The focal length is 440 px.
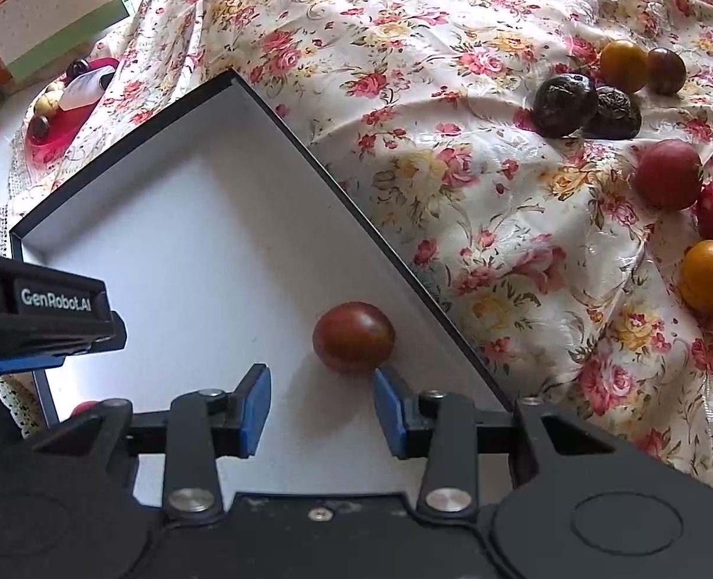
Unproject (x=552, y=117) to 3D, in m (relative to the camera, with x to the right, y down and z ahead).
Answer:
(0.117, -0.099, 0.225)

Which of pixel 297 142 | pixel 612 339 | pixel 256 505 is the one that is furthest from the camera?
pixel 297 142

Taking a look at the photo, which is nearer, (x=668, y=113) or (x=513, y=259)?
(x=513, y=259)

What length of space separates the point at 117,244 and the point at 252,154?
0.12 metres

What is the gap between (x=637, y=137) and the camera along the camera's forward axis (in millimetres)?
222

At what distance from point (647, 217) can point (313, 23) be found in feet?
0.90

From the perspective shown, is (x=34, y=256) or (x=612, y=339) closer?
(x=612, y=339)

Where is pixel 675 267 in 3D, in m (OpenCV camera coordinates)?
(0.172, -0.009, 0.190)

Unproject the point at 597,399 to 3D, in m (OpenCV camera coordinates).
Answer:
(0.109, 0.050, 0.173)

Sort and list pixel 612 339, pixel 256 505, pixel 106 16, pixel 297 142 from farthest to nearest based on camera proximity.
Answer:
pixel 106 16, pixel 297 142, pixel 612 339, pixel 256 505

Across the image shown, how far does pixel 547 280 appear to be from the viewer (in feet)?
0.64

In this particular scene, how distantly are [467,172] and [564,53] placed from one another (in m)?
0.13

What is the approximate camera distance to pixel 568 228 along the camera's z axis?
0.626 feet

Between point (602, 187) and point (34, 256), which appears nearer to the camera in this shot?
point (602, 187)

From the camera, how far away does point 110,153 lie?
0.871ft

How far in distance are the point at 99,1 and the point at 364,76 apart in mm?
575

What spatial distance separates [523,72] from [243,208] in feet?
0.66

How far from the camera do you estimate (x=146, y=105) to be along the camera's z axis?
35.5 centimetres

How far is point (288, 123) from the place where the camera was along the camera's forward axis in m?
0.28

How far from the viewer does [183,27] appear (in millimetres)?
385

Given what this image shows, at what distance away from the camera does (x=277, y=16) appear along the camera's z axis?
0.32 metres

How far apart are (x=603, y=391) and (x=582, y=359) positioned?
0.02 m

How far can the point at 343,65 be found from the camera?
10.83 inches
